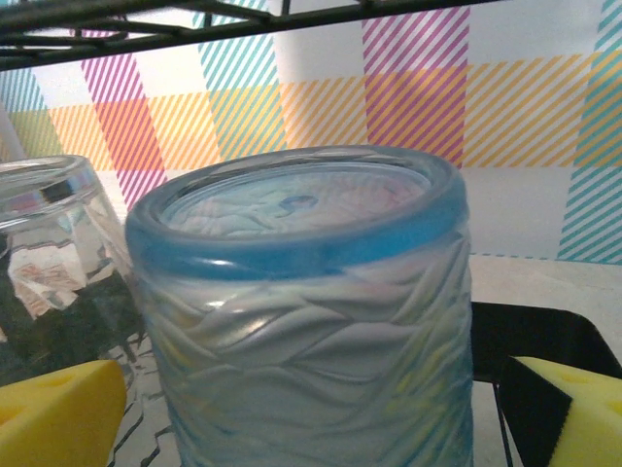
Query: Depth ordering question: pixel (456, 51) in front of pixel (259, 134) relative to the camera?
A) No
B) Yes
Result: B) Yes
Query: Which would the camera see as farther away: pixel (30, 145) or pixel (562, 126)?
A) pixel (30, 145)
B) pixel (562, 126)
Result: A) pixel (30, 145)
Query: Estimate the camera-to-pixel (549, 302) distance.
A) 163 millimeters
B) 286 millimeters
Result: B) 286 millimeters
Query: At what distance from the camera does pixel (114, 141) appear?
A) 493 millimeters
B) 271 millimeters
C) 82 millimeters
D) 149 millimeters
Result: A) 493 millimeters
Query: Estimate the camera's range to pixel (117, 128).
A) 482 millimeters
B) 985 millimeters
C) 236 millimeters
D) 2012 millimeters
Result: A) 482 millimeters
